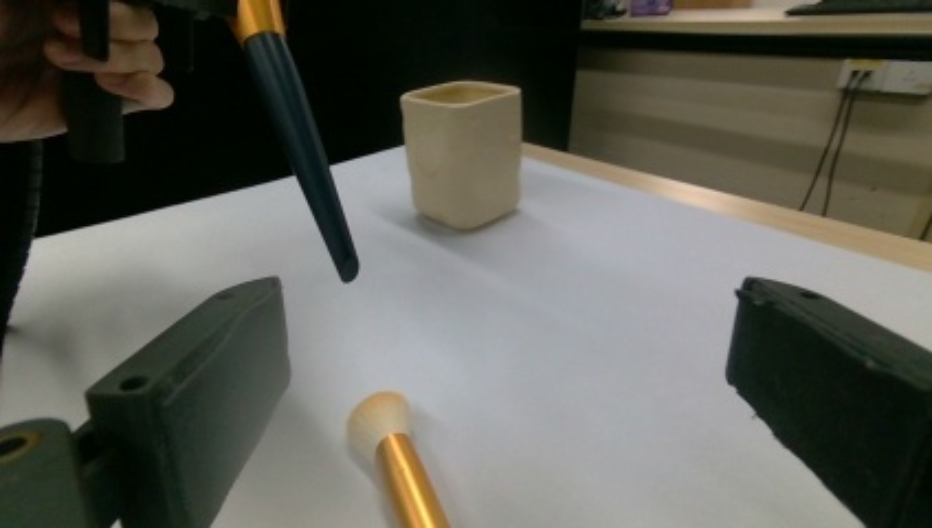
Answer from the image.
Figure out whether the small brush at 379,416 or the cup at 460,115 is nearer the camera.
The small brush is closer to the camera.
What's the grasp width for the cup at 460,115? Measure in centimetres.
That'd be about 9.5 centimetres.
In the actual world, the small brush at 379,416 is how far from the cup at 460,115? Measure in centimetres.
~23.5 centimetres
